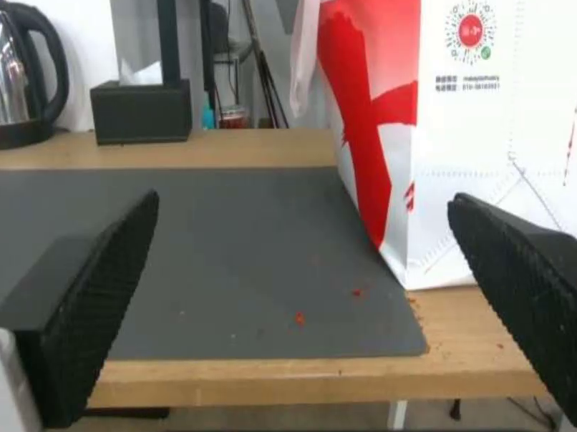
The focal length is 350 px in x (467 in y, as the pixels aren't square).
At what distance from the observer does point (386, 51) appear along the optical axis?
323mm

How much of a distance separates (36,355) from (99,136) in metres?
0.814

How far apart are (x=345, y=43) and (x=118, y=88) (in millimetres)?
607

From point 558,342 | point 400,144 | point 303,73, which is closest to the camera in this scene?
point 558,342

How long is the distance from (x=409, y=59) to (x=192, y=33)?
3.306 ft

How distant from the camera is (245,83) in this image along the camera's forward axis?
295.5cm

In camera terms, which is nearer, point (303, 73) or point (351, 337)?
point (351, 337)

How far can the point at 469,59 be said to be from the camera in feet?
1.009

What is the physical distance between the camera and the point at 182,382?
0.875ft

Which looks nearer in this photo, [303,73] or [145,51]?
[303,73]

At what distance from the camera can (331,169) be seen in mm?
660

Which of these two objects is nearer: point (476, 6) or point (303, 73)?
point (476, 6)

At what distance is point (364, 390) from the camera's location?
10.96 inches

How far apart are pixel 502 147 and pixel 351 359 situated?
0.657 feet

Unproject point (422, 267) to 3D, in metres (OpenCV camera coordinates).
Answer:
(0.133, 0.039, 0.355)

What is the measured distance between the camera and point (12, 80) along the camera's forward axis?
0.722 metres

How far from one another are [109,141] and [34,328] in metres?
0.812

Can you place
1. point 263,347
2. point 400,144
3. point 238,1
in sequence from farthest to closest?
point 238,1, point 400,144, point 263,347

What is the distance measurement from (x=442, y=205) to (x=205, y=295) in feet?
0.787

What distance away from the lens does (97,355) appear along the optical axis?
8.5 centimetres

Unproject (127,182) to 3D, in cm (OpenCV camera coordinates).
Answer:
(-28.0, -4.5, 59.1)

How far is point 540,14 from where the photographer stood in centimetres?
29.9

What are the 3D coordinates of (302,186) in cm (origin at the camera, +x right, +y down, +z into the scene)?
(2.3, -3.8, 58.9)
